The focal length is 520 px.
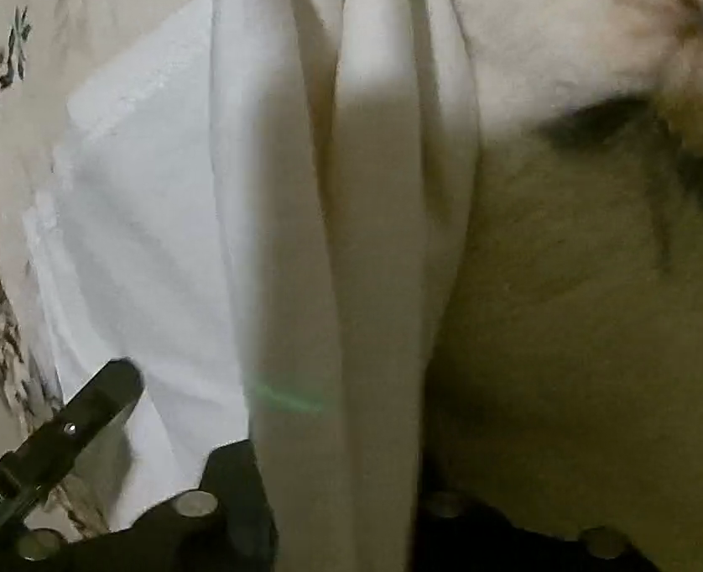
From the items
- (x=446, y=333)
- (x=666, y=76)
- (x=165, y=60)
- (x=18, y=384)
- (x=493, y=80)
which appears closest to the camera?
(x=666, y=76)

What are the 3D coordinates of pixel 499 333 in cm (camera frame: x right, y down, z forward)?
(2.8, 0.9, 9.6)

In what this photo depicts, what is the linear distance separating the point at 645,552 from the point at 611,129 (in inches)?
3.17

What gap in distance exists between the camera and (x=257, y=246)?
73 mm

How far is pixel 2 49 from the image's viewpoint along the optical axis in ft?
1.082

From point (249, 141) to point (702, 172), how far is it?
0.068 m

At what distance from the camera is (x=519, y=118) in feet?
0.266

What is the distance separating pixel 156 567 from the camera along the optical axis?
62 mm

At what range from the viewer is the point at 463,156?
0.087 meters

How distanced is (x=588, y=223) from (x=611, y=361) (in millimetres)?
24

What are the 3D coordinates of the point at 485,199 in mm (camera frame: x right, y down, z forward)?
(24, -15, 91)

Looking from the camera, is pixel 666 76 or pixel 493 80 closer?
pixel 666 76

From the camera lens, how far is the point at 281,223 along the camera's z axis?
73 millimetres

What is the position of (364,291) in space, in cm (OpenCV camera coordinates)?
(0.2, 0.1, 7.8)

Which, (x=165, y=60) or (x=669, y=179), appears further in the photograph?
(x=165, y=60)

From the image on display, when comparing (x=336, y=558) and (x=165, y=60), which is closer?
(x=336, y=558)

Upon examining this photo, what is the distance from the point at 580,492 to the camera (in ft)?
0.297

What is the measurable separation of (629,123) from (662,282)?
2.5cm

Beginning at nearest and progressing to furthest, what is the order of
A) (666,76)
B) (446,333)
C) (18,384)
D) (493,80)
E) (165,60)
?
(666,76), (493,80), (446,333), (165,60), (18,384)

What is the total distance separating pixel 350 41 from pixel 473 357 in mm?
64

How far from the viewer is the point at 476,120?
0.283 feet

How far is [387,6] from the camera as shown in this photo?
0.076m

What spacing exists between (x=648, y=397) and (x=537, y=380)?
2.2 cm
